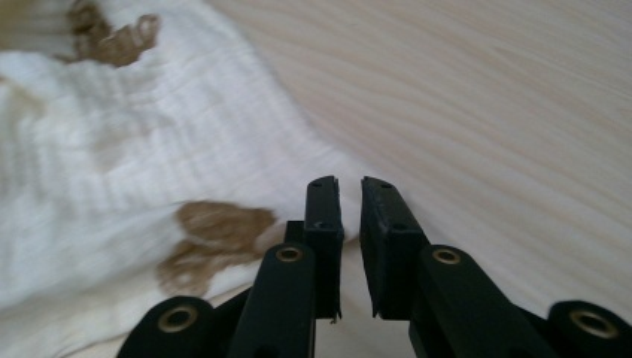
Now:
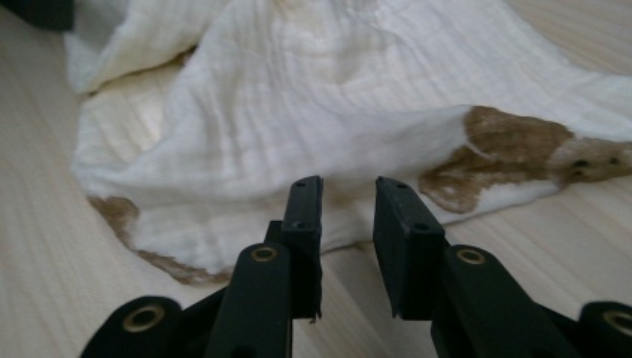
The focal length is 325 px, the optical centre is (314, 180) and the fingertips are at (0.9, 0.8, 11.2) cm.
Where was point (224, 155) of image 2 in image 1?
out of view
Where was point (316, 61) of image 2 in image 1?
[72, 155]
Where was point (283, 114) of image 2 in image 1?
[8, 225]
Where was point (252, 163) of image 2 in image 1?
out of view
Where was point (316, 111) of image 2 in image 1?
[44, 218]
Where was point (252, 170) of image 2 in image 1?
out of view
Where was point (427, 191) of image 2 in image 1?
[165, 280]
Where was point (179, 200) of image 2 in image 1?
out of view
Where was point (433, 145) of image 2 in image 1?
[147, 245]
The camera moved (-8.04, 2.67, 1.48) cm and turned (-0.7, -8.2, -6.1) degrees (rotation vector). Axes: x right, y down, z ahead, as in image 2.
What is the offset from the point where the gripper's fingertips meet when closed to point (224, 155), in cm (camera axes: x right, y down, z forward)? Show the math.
In image 1: out of view, so can't triangulate
Estimated depth: about 10.4 cm
Right of the camera = (x - centre x) * depth / focal length = (224 - 314) * 10.4 / 325 = -2.9 cm
Down from the camera = (y - centre y) * depth / focal length = (155 - 180) * 10.4 / 325 = -0.8 cm
Offset = (right, down, depth) - fingertips = (-2.9, -0.8, 10.4) - (0.9, 0.8, 11.2) = (-3.8, -1.6, -0.8) cm
Between the fingers? maybe
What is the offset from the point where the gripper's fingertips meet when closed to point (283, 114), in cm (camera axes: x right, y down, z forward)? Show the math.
In image 1: (8, 225)
Lens distortion: small
Without the rotation = (8, 225) rotated by (0.7, 8.2, 6.1) degrees = (84, 189)
Parallax in x = 84 - 283 = -199 px
Pixels from centre = 84 - 314 = -230 px
Depth = (focal length * move right - pixels from centre * move ahead) / parallax = (325 * (-8.04) - (-230) * 1.48) / (-199) = (-2613 - (-340.4)) / (-199) = -2272.6 / (-199) = 11.4 cm
Right of the camera = (x - centre x) * depth / focal length = (283 - 314) * 11.4 / 325 = -1.1 cm
Down from the camera = (y - centre y) * depth / focal length = (114 - 180) * 11.4 / 325 = -2.3 cm
Offset = (right, down, depth) - fingertips = (-1.1, -2.3, 11.4) - (0.9, 0.8, 11.2) = (-2.0, -3.1, 0.2) cm
Between the fingers? no
